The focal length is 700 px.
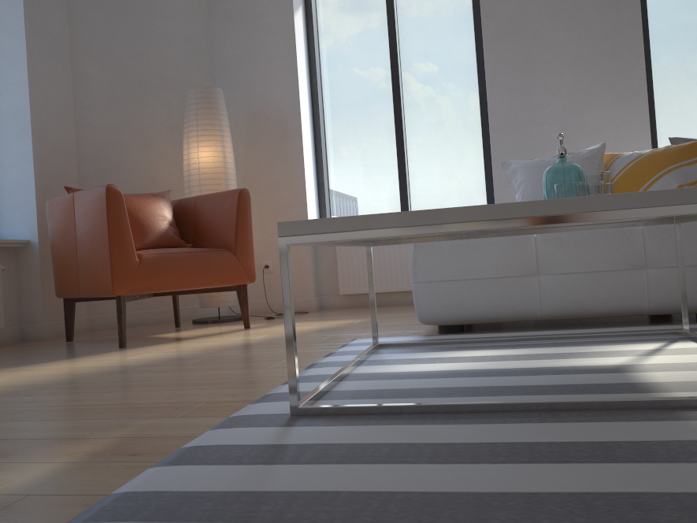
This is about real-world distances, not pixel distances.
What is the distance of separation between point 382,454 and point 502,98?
3861 mm

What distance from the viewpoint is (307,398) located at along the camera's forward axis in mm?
1655

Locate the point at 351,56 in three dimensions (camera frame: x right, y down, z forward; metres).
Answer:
(0.02, -1.58, 5.35)

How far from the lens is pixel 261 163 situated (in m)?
5.02

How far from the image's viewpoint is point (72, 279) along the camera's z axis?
364 centimetres

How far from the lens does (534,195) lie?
350cm

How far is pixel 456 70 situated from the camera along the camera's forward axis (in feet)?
17.0

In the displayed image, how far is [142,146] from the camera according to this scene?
479cm

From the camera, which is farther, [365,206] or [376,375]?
[365,206]

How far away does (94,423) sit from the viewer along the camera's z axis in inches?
66.3

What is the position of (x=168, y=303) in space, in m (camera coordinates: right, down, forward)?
(-1.25, 0.29, 4.85)

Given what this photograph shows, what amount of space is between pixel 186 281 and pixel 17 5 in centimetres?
205

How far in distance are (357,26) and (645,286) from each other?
337 cm

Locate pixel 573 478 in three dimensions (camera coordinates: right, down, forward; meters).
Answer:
(0.33, 0.31, 1.02)

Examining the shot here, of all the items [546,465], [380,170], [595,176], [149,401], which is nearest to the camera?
[546,465]

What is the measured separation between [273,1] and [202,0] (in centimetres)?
54

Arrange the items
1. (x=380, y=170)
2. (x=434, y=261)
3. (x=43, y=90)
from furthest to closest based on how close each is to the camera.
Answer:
(x=380, y=170)
(x=43, y=90)
(x=434, y=261)

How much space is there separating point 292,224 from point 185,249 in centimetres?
224

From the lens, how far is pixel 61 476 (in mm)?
1251

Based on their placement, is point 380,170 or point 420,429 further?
point 380,170

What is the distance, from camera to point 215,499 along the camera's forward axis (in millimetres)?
1029

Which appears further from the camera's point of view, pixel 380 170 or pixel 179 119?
pixel 380 170

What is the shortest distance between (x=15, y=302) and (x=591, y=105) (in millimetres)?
3793
